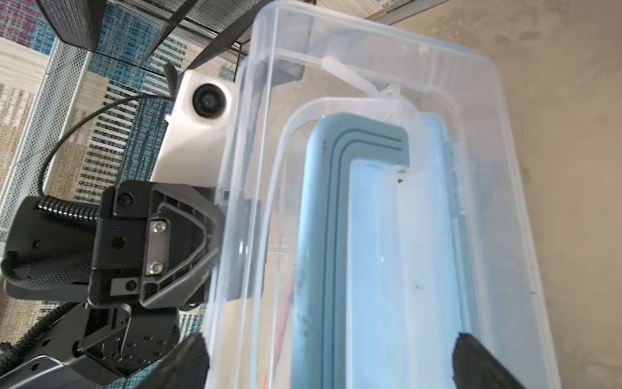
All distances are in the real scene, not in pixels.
Input: Let me check the distance from the spot at (617, 51) to the spot at (252, 2).
Output: The 3D distance between the spot at (617, 51) and the spot at (252, 2) comes to 20.2 inches.
Input: depth of the spot at (35, 363)
Output: The range from the camera to the spot at (35, 363) is 11.3 inches.
Input: Taking depth into account, what's the distance between the spot at (513, 132) and the spot at (35, 363)?
Output: The real-world distance between the spot at (513, 132) and the spot at (35, 363) is approximately 17.6 inches.
Input: Is the spot at (617, 51) nearer to the point the photo was taken from than the spot at (137, 326)? (yes/no)
Output: Yes.
